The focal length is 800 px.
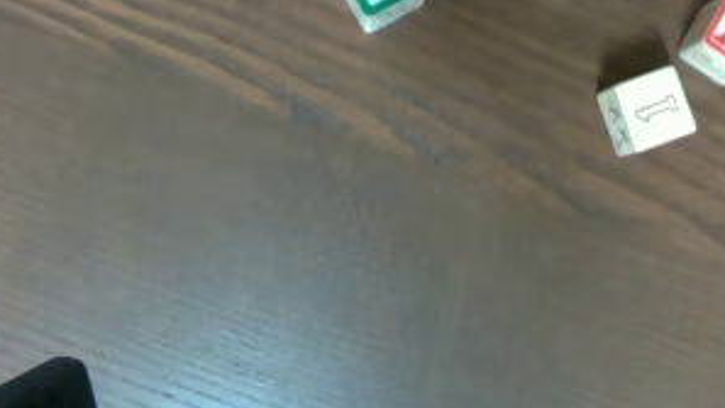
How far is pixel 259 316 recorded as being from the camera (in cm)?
35.5

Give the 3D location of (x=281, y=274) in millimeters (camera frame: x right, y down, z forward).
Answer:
(-33, 30, 355)

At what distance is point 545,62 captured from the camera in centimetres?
35.5

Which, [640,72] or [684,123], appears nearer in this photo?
[684,123]

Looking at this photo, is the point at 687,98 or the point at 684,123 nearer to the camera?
the point at 684,123

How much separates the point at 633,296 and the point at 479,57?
130 millimetres

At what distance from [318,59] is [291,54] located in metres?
0.012

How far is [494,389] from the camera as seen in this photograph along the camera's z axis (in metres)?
0.354

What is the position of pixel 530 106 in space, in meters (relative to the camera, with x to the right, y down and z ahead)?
(0.078, -0.045, 0.355)

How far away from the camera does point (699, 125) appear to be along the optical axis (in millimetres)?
354

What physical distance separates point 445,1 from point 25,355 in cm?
23.3

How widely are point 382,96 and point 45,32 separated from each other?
0.481 ft

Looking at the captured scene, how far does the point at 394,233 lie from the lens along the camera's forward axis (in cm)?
35.5

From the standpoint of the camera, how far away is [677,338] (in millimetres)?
354

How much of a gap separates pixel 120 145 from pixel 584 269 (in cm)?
21.0

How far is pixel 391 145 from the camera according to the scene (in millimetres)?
356

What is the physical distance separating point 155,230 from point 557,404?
0.626 ft

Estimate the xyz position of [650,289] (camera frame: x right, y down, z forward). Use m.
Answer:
(0.132, 0.039, 0.354)

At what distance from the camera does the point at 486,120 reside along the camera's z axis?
355 mm

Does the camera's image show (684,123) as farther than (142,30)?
No

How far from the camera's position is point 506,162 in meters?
0.355
